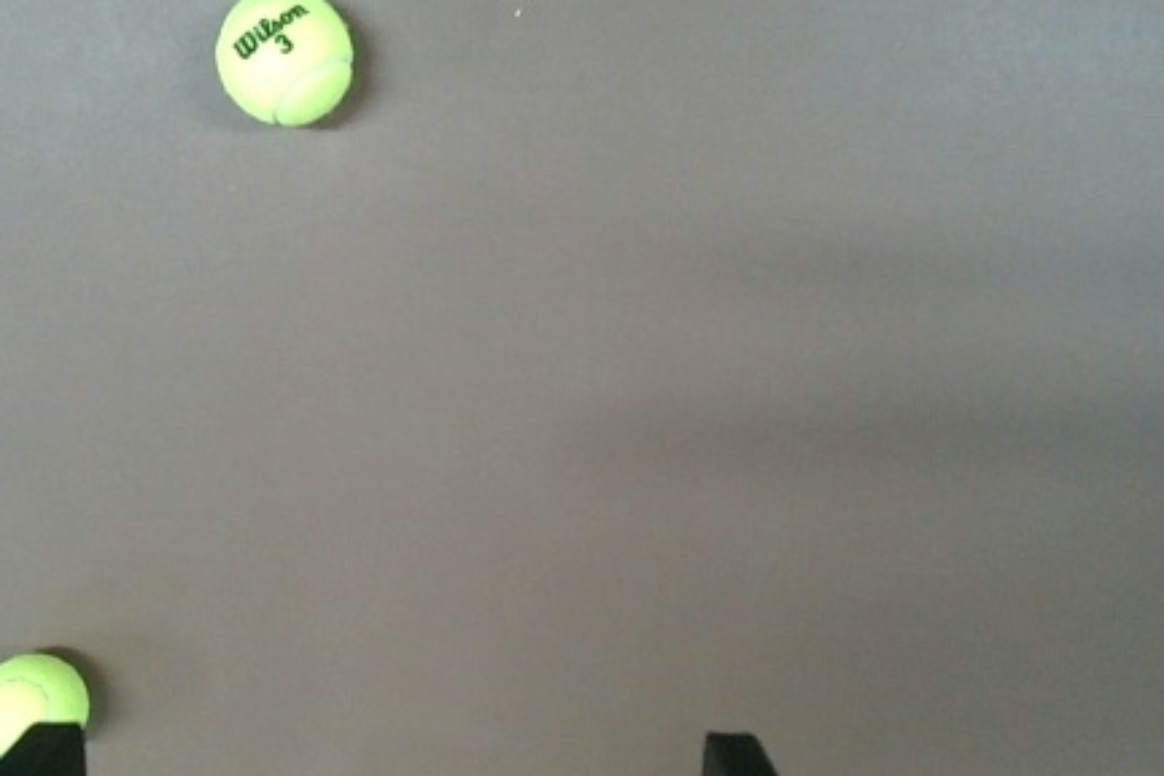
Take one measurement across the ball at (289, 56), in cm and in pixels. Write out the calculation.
Actual size ≈ 6.7 cm
Edges: (216, 56), (351, 56)
Size in the image = 351 - 216 = 135 px
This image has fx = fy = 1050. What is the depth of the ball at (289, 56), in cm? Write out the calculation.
Distance from the camera = focal length × actual size / size in the image = 1050 × 6.7 / 135 = 52.1 cm
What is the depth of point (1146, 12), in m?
0.544
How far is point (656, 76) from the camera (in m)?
0.563
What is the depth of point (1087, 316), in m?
0.585
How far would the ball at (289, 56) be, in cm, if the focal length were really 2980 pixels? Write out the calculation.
Distance from the camera = focal length × actual size / size in the image = 2980 × 6.7 / 135 = 147.9 cm
